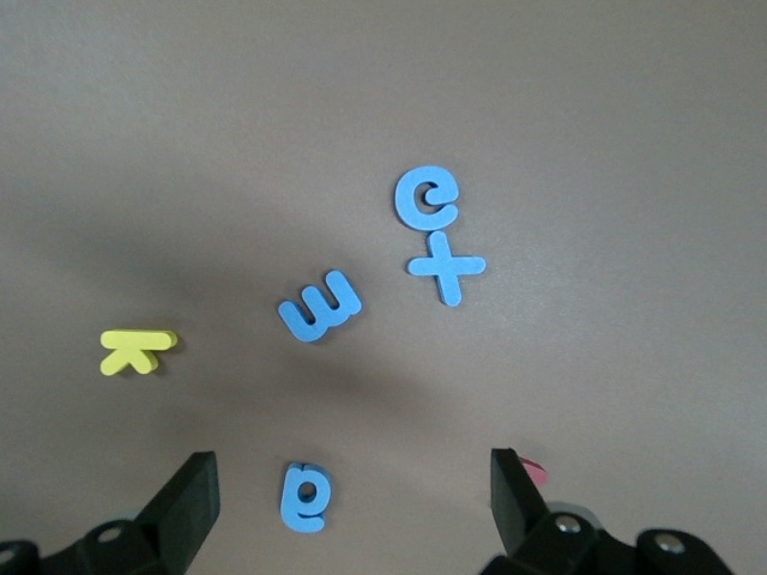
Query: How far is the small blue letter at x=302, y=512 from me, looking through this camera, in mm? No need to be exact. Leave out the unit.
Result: 233
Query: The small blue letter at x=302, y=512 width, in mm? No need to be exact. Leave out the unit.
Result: 23
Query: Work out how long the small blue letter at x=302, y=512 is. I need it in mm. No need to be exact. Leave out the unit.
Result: 35
